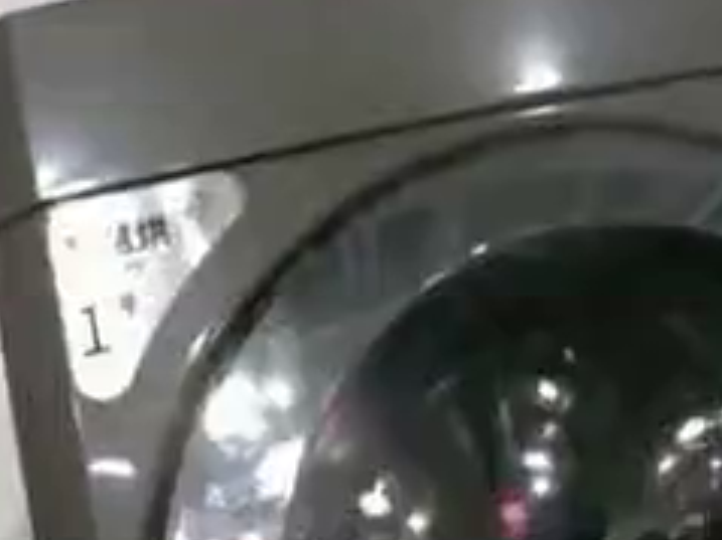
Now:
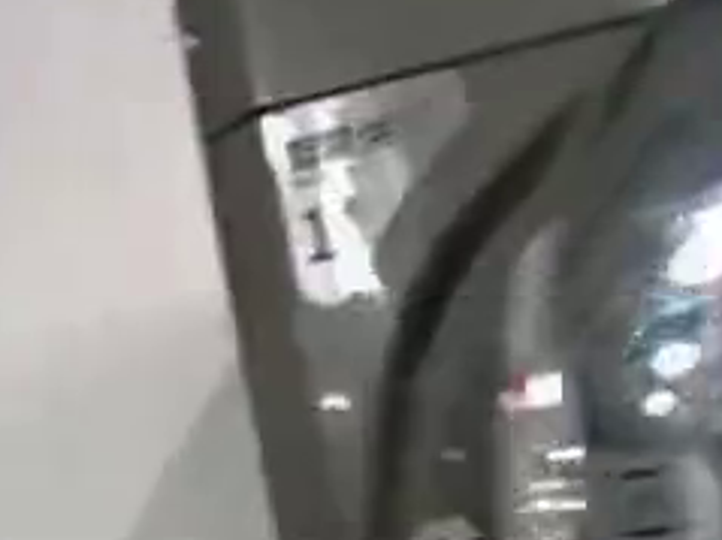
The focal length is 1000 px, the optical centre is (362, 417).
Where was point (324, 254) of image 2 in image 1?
[100, 349]
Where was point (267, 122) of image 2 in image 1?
[49, 216]
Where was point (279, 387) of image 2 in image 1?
[52, 481]
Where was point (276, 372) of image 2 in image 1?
[50, 465]
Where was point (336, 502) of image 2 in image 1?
out of view
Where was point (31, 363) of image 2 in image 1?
out of view
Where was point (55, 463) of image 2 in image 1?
out of view
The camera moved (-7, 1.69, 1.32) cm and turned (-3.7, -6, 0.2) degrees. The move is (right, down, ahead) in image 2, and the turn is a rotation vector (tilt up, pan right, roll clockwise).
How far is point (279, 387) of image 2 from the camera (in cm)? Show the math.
In image 1: (52, 481)
Lens distortion: small
Without the rotation = (52, 481) rotated by (3.7, 6, -0.2) degrees = (164, 416)
Disparity in x = 164 - 279 = -115 px
Pixels from centre = 164 - 362 = -198 px
Depth = (focal length · move right - pixels from centre · move ahead) / disparity = (1000 · (-7) - (-198) · 1.32) / (-115) = (-7000 - (-261.36)) / (-115) = -6738.64 / (-115) = 58.6 cm
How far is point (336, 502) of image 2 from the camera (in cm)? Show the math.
In image 1: out of view, so can't triangulate
Estimated depth ≈ 56.1 cm
